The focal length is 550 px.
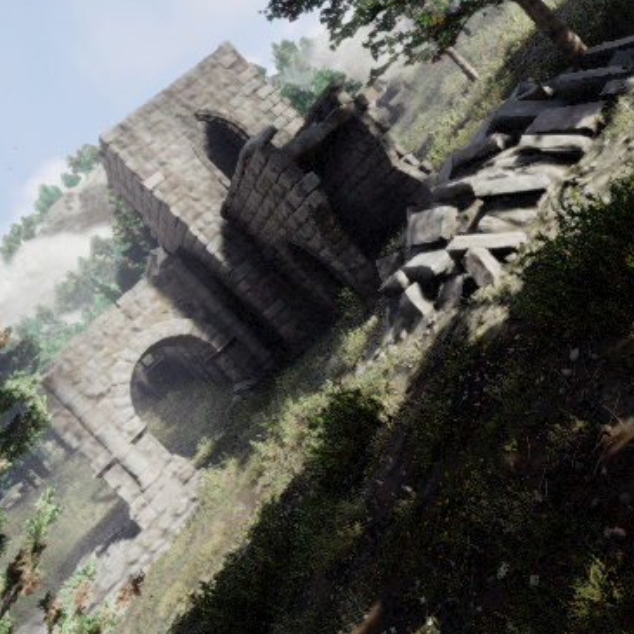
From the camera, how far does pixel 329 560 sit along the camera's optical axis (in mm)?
6938

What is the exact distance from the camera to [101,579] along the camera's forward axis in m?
16.7

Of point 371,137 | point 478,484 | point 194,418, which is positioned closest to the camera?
point 478,484

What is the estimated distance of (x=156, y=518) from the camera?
58.1ft

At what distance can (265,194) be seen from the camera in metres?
14.5

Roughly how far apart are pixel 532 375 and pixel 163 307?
16.1 meters

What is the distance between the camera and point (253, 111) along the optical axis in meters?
19.0

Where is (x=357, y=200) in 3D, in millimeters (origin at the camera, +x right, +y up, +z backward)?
(1304, 3918, -17949)

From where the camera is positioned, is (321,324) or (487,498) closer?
(487,498)

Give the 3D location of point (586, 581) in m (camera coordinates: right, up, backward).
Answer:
(1.64, -1.58, -3.69)

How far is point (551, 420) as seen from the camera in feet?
17.0

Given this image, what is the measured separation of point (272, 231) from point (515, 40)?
36.3 feet

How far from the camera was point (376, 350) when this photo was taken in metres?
10.9

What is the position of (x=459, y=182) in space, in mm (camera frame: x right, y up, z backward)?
(2519, 2432, -9774)

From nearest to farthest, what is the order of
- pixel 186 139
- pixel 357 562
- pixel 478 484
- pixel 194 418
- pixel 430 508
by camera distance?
pixel 478 484, pixel 430 508, pixel 357 562, pixel 186 139, pixel 194 418

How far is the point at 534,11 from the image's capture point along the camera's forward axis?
10158 mm

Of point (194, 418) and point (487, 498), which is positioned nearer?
point (487, 498)

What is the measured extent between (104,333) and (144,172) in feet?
18.7

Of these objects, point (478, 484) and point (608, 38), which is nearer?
point (478, 484)

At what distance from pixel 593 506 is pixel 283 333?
15.3 m

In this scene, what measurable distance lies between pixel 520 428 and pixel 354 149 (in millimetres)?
12123

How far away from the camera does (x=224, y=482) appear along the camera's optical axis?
15465 millimetres

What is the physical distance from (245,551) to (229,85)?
15.0 metres
